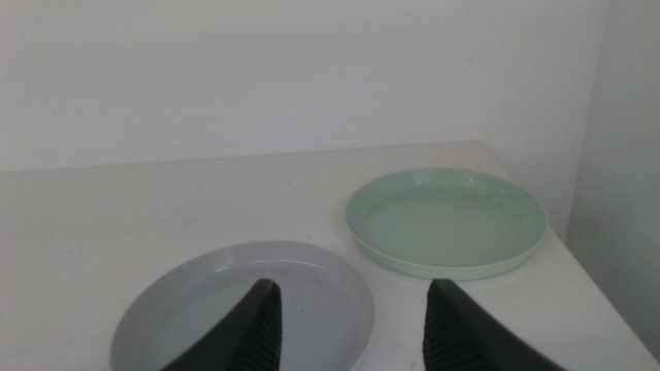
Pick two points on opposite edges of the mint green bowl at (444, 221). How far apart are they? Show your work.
Actual size ≈ 18.2 cm
Opposite edges: (346, 217), (548, 230)
Size in the image = √((548 − 346)² + (230 − 217)²) = 202 px
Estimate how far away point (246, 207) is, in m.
0.51
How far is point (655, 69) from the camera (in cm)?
49.3
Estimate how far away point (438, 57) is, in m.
0.59
